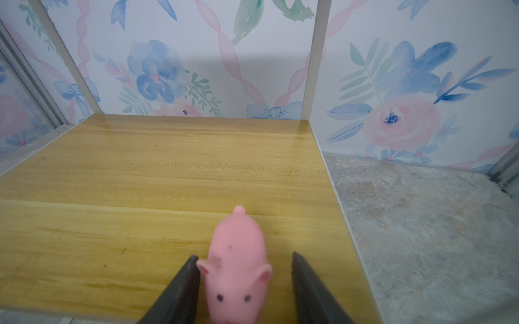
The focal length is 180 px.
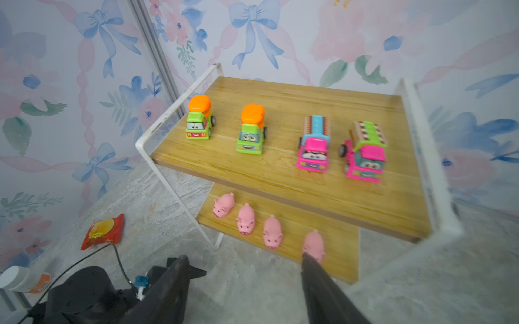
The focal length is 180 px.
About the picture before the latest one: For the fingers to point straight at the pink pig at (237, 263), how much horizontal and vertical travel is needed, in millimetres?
3 mm left; 13 mm up
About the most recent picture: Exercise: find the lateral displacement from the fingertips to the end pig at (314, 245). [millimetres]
109 mm right
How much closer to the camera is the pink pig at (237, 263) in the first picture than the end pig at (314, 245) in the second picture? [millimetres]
203 mm
